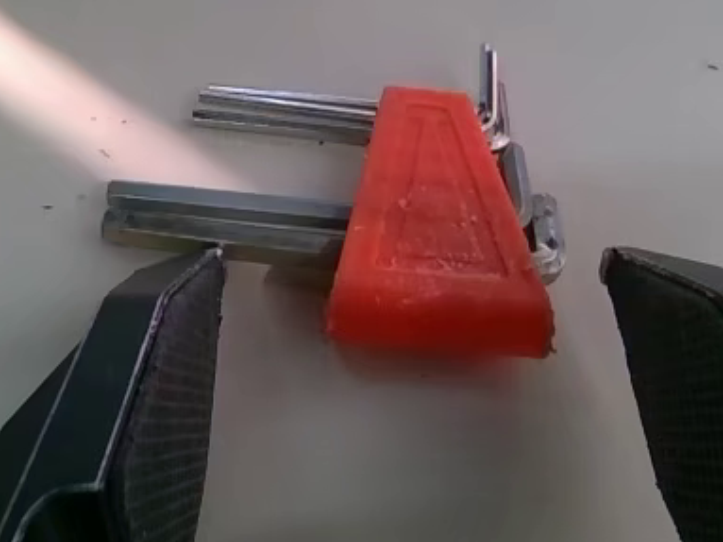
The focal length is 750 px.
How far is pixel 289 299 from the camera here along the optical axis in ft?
0.357

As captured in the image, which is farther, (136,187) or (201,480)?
(136,187)

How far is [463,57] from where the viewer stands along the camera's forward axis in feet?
0.431

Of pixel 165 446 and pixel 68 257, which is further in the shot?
pixel 68 257

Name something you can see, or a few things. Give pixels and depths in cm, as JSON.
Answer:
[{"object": "hex key holder", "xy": [438, 223], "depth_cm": 10.0}]

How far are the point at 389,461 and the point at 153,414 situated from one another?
3.9 cm

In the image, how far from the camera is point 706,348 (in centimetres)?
7.8

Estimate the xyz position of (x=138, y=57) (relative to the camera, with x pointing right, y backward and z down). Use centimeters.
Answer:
(-3.8, -12.5, -3.7)

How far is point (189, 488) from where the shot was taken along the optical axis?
0.246 ft

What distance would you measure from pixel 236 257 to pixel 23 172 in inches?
1.45

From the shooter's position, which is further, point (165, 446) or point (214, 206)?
point (214, 206)

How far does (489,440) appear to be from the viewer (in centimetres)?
10.1

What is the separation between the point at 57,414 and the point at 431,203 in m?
0.057

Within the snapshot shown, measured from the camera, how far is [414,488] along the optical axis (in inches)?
3.76

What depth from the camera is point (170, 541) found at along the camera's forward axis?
2.74 inches

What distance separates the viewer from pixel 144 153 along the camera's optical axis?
117 mm

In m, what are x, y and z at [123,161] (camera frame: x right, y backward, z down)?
(-0.038, -0.116, -0.017)

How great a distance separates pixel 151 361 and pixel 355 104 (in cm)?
6.9
